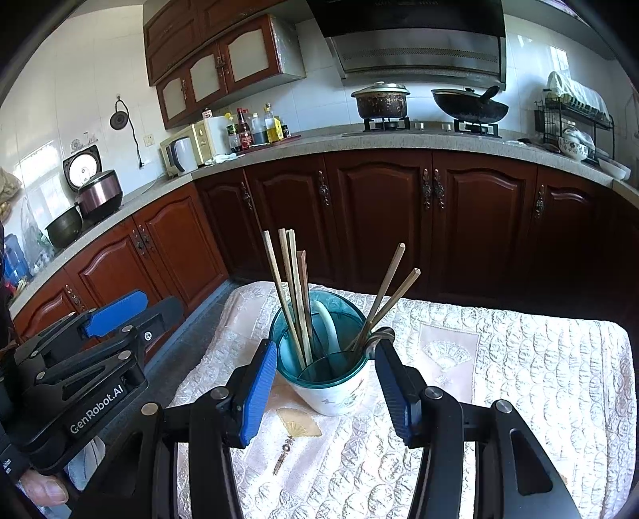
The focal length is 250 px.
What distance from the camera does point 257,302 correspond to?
478 millimetres

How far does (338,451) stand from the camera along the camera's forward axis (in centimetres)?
26.8

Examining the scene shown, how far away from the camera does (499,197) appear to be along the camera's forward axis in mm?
660

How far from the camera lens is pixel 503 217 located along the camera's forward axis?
69.3cm

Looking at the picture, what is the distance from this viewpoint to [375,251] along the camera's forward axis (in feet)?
3.369

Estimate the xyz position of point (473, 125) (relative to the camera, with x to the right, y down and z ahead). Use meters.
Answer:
(0.645, -0.673, 0.738)

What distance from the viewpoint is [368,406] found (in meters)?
0.316

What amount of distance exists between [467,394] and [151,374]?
1.429 m

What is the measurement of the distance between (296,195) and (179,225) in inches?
26.31

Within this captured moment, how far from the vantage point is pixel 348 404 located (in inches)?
11.42

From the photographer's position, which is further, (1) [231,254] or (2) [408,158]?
(1) [231,254]

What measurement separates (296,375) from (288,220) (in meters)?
0.900

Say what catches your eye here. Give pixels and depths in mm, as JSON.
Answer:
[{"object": "teal insert", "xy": [332, 383], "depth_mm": 241}, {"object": "tassel", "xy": [292, 435], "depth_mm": 294}, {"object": "cream quilted cover", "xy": [519, 379], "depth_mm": 266}, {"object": "white ladle handle", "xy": [326, 323], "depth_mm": 306}]

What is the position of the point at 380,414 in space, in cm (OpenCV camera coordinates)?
(8.1, 18.2, 30.2)

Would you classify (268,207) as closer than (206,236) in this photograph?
Yes

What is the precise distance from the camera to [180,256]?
117.6cm

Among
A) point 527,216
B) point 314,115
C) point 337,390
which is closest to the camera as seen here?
point 337,390

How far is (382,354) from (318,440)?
255 millimetres
